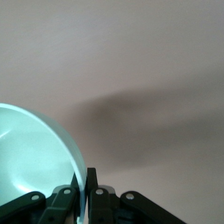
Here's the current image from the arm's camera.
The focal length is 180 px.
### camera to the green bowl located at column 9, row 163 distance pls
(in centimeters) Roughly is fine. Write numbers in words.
Eighteen centimetres.

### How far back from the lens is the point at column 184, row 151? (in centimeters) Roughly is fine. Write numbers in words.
Thirty-two centimetres.

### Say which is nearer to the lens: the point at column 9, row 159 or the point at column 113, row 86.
The point at column 9, row 159.

